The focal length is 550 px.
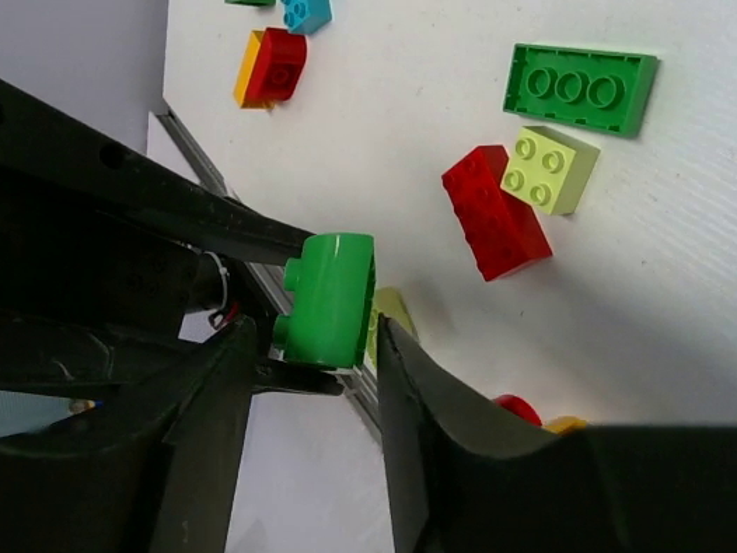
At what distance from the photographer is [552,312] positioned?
0.928ft

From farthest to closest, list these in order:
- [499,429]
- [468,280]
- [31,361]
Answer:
1. [468,280]
2. [31,361]
3. [499,429]

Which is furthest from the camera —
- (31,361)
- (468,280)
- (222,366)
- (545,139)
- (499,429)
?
(468,280)

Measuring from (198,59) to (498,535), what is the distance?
63.6 centimetres

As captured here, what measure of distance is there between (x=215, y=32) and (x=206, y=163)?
150mm

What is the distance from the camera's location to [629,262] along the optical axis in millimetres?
246

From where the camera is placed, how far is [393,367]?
11.0 cm

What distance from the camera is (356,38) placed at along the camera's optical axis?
369 millimetres

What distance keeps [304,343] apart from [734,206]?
17.8cm

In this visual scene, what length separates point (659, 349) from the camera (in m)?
0.242

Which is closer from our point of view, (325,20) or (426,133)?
(426,133)

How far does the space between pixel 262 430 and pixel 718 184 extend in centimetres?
51.0

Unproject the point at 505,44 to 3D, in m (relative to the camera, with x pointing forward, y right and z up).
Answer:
(0.277, 0.069, 0.118)

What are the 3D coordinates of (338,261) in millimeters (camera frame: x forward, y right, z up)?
(129, -7, 4)

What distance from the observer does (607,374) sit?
0.264m

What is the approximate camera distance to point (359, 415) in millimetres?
438

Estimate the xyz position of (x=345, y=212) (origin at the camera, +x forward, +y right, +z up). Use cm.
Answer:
(41.4, -1.8, 4.9)

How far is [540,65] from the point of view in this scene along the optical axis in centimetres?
25.8

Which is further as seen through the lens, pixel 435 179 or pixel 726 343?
pixel 435 179

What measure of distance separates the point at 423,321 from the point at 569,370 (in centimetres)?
10.7

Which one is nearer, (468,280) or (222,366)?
(222,366)

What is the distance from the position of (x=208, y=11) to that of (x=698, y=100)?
1.621ft

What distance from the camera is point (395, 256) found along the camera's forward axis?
14.77 inches
